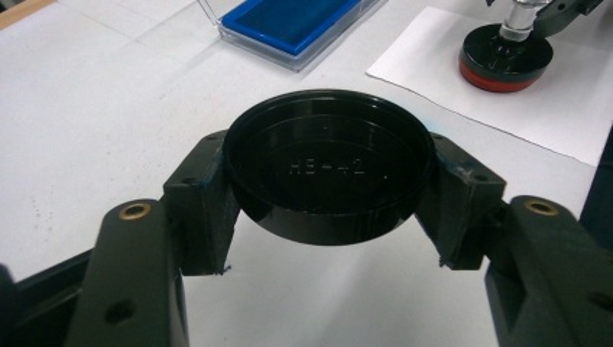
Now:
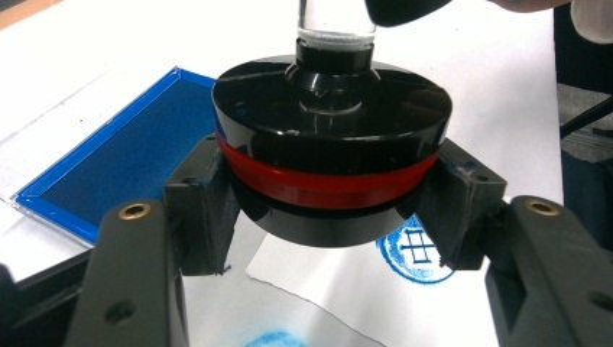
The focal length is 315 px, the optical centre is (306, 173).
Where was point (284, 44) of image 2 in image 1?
out of view
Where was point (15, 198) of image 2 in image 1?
[221, 20]
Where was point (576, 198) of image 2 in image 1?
out of view
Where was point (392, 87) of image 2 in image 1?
moved
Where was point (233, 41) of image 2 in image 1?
out of view
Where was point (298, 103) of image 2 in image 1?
moved
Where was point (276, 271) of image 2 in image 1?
[388, 75]
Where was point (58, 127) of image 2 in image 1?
out of view
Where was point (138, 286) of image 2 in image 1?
on the gripper
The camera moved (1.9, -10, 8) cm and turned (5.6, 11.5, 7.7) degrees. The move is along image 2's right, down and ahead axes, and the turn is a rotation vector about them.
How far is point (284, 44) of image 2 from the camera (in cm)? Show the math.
Same point in image 1: out of view, so can't triangulate
Depth by eye: about 29.0 cm
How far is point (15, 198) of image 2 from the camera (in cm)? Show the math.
Same point in image 1: (221, 20)
Lens distortion: small
With the camera's turn undone = (221, 20) rotated by (-5.6, -11.5, -7.7) degrees = (134, 63)
Parallax in y = 63 - 198 = -135 px
Pixels from centre = 63 - 173 = -110 px
Depth = (focal length * move down - pixels from centre * move ahead) / parallax = (315 * (-10) - (-110) * 8) / (-135) = (-3150 - (-880)) / (-135) = -2270 / (-135) = 16.8 cm
